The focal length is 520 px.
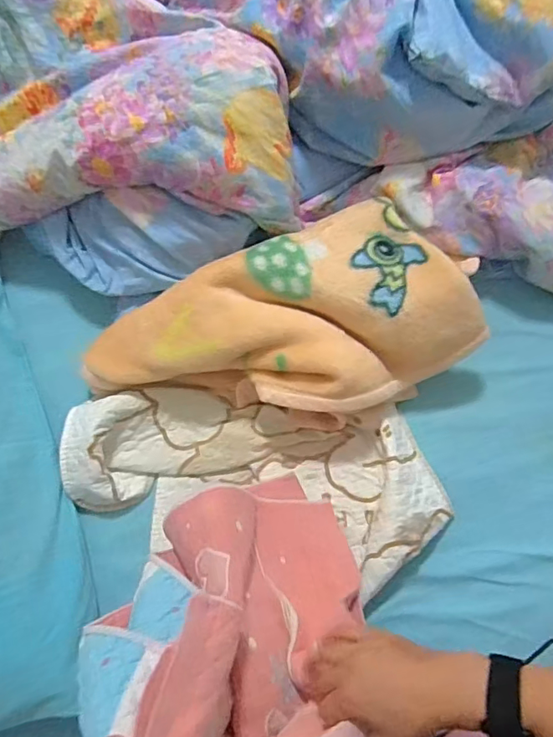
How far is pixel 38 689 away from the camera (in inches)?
25.04

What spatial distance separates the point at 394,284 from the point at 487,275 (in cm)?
21.1

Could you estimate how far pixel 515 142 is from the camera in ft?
2.70

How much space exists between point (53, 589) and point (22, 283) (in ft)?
1.50

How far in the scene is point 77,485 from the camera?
0.73 meters

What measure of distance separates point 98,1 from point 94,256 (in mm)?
338

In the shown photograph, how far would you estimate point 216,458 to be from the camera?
759 mm

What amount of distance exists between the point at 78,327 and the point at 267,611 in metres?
0.53

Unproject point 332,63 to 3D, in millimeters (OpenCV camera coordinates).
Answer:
(73, -384, 694)

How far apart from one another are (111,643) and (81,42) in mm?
792

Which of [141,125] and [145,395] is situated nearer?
[141,125]

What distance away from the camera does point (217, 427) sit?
2.499ft

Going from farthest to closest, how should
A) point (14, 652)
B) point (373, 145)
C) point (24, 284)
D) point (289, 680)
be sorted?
point (24, 284) > point (373, 145) > point (14, 652) > point (289, 680)

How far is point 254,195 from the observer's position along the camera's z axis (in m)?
0.70

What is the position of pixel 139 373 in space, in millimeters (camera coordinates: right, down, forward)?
(-184, 9, 718)

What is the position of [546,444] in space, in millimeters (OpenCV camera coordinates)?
(410, 116, 767)

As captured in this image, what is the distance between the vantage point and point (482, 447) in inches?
29.57

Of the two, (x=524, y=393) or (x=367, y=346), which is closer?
(x=367, y=346)

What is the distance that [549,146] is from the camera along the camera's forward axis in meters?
0.84

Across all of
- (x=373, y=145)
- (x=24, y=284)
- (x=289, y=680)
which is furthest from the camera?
(x=24, y=284)

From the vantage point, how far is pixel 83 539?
28.42 inches

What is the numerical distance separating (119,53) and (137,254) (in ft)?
0.86
